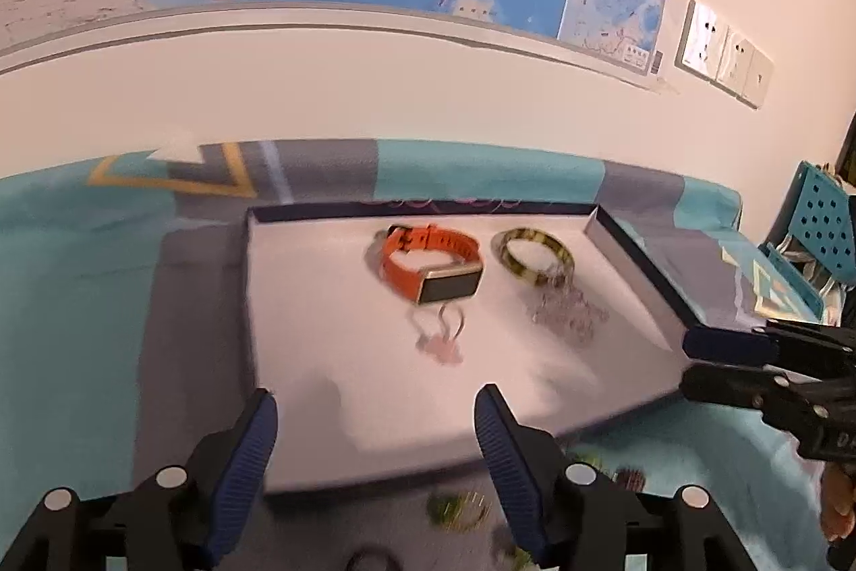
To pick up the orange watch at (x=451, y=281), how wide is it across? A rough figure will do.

6 centimeters

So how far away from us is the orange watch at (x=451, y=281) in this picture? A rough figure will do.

25 centimeters

